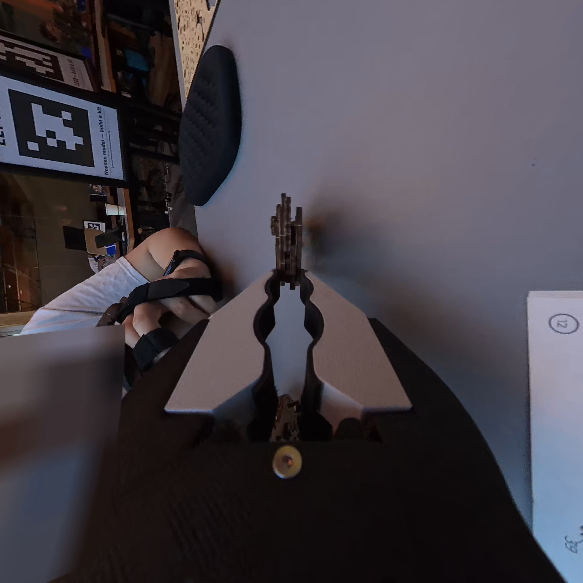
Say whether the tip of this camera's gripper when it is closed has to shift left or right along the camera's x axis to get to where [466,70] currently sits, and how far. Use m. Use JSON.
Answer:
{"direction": "right", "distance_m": 0.069}

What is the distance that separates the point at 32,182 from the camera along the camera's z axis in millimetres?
4652

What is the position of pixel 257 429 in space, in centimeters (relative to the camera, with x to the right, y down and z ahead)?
(-2.5, 10.2, 18.1)

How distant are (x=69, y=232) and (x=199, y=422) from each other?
412.5 centimetres

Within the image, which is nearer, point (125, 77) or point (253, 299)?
point (253, 299)

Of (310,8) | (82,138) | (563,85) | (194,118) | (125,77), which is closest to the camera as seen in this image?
(563,85)

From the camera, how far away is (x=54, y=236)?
4707mm

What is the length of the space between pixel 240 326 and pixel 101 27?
283.0 centimetres

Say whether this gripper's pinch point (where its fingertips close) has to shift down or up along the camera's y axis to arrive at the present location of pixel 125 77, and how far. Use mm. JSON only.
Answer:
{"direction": "up", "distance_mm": 2450}

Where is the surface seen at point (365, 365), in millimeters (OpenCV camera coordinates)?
(23, 23, 76)

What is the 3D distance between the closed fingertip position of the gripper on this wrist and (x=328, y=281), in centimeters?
3.0

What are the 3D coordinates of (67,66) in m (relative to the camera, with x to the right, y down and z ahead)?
(-0.702, -0.705, 0.767)

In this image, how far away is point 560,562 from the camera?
8.2 cm

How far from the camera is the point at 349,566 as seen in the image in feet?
0.125

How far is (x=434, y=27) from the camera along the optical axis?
0.102 metres

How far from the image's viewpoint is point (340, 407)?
0.219ft

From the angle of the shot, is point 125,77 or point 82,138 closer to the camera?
point 82,138

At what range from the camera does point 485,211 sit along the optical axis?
3.68 inches

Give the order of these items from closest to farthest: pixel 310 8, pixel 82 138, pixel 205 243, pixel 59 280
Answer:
pixel 310 8 < pixel 205 243 < pixel 82 138 < pixel 59 280

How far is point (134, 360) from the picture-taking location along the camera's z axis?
214 millimetres

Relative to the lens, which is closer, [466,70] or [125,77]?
[466,70]

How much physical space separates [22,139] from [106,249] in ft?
10.769

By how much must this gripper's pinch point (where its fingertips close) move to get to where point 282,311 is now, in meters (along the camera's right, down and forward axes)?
(-0.006, 0.031, 0.061)

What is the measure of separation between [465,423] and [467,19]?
0.142 metres

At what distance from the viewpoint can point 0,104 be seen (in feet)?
1.957

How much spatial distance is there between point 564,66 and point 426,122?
0.135ft

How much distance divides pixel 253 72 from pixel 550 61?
0.220 m
